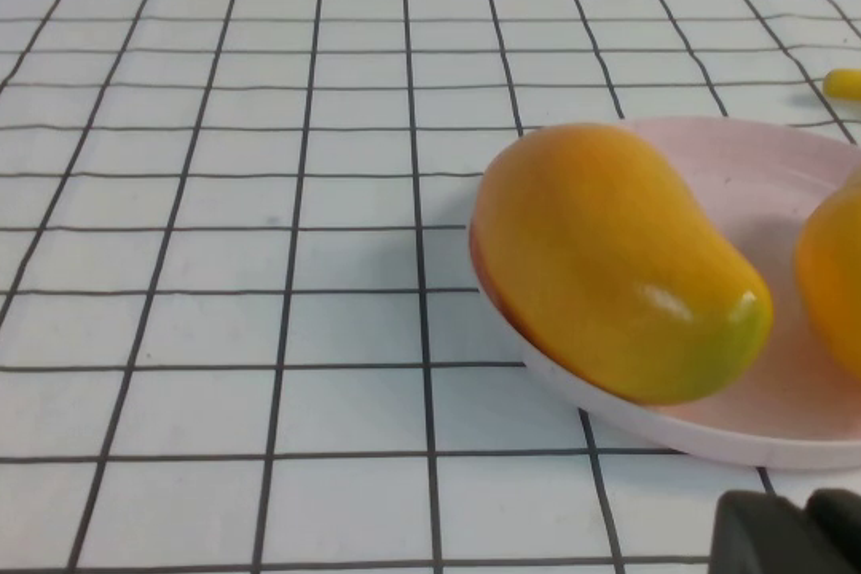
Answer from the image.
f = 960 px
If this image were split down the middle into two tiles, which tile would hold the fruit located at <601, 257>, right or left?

right

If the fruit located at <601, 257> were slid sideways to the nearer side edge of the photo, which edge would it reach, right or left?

right

